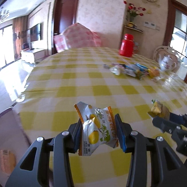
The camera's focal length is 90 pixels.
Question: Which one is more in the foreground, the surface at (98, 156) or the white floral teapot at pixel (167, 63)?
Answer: surface at (98, 156)

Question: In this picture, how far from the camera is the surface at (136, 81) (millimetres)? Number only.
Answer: 382

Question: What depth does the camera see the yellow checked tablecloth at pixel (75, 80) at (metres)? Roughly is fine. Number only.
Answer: 0.34

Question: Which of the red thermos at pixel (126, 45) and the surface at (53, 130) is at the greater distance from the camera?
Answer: red thermos at pixel (126, 45)

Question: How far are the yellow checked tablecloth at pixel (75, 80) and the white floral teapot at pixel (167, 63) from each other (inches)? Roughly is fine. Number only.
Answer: 31

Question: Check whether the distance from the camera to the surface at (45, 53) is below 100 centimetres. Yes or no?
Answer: no

